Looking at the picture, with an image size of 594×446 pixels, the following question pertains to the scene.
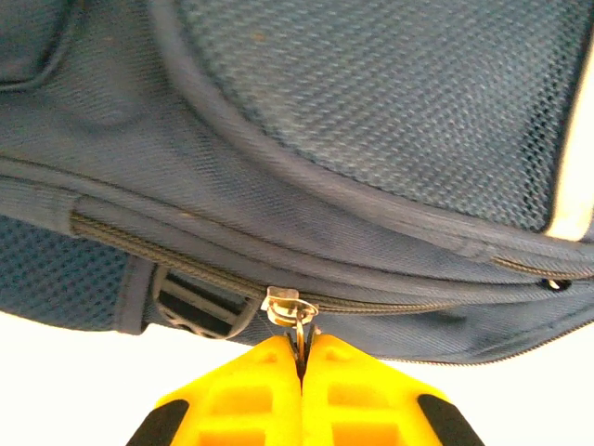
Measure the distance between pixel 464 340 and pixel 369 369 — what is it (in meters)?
0.08

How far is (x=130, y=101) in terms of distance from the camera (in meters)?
0.09

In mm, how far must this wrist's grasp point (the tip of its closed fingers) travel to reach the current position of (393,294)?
33

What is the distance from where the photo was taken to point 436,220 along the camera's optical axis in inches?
3.54

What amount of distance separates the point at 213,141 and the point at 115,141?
2.7 centimetres

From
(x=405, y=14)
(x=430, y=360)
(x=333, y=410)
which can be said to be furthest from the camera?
(x=430, y=360)

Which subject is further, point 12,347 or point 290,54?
point 12,347

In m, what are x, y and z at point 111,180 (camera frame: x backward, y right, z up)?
(-0.095, -0.049, 0.011)

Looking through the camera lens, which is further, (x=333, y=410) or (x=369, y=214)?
(x=369, y=214)

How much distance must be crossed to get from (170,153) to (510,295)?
109 millimetres

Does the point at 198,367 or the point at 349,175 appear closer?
the point at 349,175

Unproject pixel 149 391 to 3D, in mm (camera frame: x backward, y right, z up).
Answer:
(-153, -62, -71)

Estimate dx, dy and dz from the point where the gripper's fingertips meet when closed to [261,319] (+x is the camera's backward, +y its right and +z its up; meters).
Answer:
(-0.028, -0.014, 0.003)

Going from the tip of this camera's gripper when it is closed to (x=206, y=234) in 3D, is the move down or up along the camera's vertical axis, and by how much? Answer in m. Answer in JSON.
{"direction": "up", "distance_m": 0.032}

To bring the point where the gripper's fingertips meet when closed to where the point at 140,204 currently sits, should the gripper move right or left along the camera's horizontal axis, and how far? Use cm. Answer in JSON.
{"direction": "left", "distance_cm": 4.2}

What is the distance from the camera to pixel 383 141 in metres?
0.09

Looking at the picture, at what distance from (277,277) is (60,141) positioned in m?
0.07

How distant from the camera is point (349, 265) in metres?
0.10

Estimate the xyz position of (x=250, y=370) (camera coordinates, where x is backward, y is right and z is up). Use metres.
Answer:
(-0.074, -0.010, -0.030)

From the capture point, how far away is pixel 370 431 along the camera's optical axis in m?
0.06

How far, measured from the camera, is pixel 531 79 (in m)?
0.09

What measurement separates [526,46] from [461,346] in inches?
3.94

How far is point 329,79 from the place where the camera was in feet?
0.27

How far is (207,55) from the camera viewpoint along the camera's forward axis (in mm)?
79

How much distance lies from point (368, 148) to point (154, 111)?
5.4 centimetres

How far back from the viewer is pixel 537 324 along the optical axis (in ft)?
0.43

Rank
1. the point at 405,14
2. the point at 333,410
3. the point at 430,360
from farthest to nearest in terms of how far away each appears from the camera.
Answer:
the point at 430,360 → the point at 405,14 → the point at 333,410
